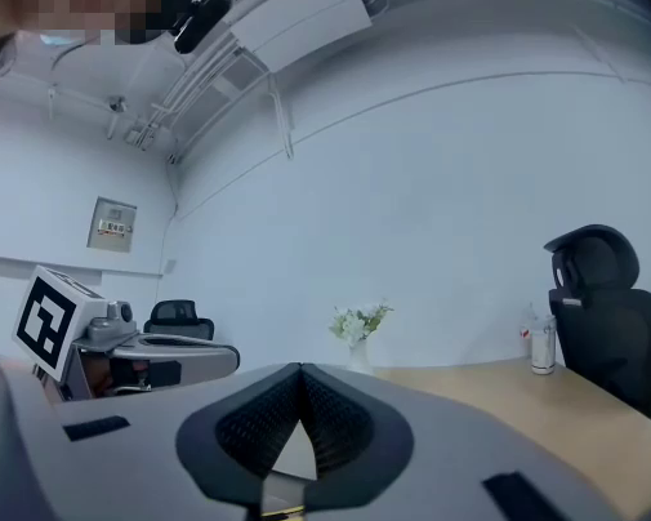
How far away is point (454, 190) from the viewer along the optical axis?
0.772 meters

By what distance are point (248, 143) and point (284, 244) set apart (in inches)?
41.86

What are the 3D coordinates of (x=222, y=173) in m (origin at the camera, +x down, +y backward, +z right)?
(-0.826, -1.576, -0.941)

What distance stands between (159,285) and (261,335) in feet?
5.181

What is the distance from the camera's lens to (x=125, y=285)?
1.385m

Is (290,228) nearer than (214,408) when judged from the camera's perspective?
No

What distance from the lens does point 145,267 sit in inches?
62.80

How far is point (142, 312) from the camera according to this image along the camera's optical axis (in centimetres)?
148.5

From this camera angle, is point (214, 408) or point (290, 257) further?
point (290, 257)

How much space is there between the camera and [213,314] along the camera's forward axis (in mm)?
1378

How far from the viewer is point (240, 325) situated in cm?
122.3

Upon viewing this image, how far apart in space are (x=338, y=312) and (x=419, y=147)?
0.890 metres

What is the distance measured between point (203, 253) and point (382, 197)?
1529 mm

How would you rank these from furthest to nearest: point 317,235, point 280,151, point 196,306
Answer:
point 196,306
point 280,151
point 317,235

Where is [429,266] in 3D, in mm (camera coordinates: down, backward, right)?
(22, -787, 446)

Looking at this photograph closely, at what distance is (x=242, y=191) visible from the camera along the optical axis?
1.405 meters

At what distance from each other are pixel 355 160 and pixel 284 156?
1.771ft

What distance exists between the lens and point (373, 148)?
3.187 feet

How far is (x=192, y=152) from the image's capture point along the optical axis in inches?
78.55

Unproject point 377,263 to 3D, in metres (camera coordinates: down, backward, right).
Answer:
(0.014, -0.890, 0.239)

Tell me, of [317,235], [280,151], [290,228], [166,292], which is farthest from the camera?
[166,292]

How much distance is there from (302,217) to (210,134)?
6.074 ft

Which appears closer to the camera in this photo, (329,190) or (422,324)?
(422,324)
